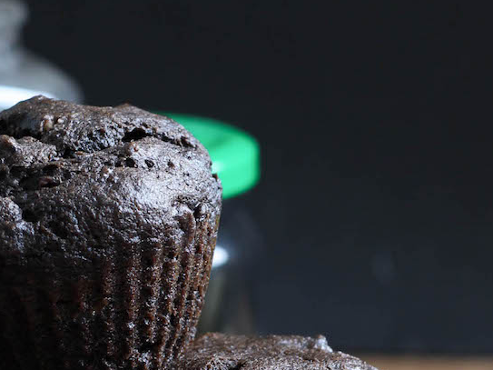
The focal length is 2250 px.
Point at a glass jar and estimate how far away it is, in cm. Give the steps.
Pixel: (234, 225)
Edge pixels: (226, 124), (234, 331)
Span in the image = √((234 − 226)² + (331 − 124)²) = 207 px
Real span ≈ 5.8 cm
Depth = focal length × real span ÷ span in the image = 2250 × 5.8 ÷ 207 = 63.0 cm
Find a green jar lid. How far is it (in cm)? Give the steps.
Pixel: (226, 152)
Edge pixels: (182, 113), (254, 184)
Span in the image = √((254 − 182)² + (184 − 113)²) = 101 px
Real span ≈ 2.6 cm
Depth = focal length × real span ÷ span in the image = 2250 × 2.6 ÷ 101 = 57.9 cm
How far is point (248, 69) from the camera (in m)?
0.823
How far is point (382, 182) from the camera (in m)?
0.835
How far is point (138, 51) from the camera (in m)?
0.827
